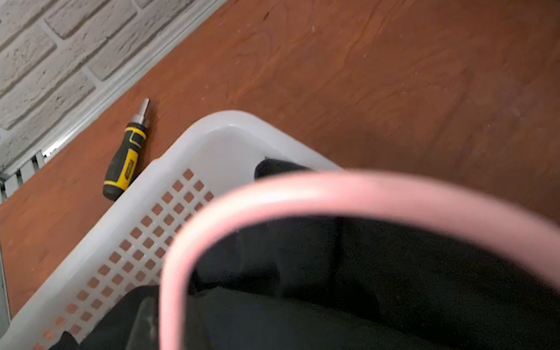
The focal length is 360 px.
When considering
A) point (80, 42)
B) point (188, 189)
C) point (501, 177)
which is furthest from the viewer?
point (80, 42)

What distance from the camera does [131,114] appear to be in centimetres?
41.7

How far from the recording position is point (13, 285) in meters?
0.36

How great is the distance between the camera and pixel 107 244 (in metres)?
0.23

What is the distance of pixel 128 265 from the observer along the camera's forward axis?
25.8 cm

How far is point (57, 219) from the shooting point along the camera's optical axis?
0.38 m

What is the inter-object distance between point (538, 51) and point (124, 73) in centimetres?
43.5

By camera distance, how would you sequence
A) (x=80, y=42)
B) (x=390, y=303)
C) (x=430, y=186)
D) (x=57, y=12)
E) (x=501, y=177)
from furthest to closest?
1. (x=80, y=42)
2. (x=57, y=12)
3. (x=501, y=177)
4. (x=390, y=303)
5. (x=430, y=186)

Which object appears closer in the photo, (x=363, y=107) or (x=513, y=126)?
(x=513, y=126)

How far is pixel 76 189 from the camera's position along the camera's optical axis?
15.36 inches

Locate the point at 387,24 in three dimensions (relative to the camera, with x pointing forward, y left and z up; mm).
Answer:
(379, -99, 137)

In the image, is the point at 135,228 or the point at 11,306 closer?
the point at 135,228

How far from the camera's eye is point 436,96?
1.111 ft

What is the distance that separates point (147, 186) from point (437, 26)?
29.2 cm

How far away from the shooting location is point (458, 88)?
0.34 m

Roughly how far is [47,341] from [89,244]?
72 millimetres

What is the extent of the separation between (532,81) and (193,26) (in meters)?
0.36

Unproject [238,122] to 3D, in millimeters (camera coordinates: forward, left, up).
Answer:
(230, 27, 30)

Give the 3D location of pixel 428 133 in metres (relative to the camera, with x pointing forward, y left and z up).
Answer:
(0.328, -0.109, 0.034)

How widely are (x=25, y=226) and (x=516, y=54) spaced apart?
0.50 m

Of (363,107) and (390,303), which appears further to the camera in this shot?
(363,107)

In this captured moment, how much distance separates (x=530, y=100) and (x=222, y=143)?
0.747 feet

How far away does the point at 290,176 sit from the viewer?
0.230 ft
